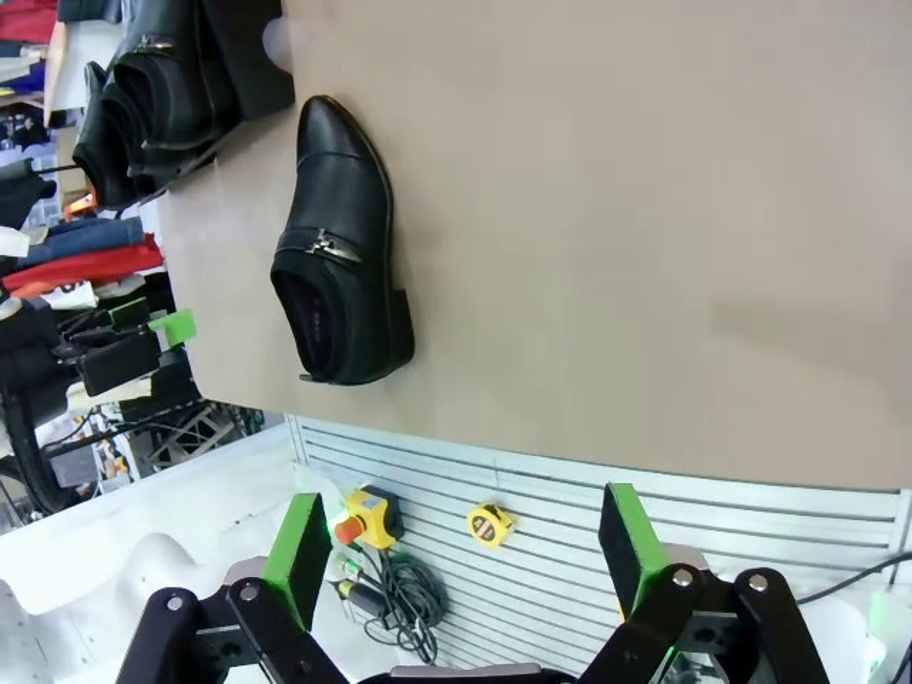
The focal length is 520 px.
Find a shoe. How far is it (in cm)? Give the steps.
Location: (349, 319)
Endpoints: (277, 249), (391, 232)
Size in pixels = √((391 - 277)² + (249 - 232)²) = 115 px
Actual size ≈ 10.1 cm
Depth = focal length · actual size / size in pixels = 520 · 10.1 / 115 = 45.7 cm
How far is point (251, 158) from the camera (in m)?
0.591
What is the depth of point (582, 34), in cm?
29.7
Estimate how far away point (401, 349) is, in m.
0.471
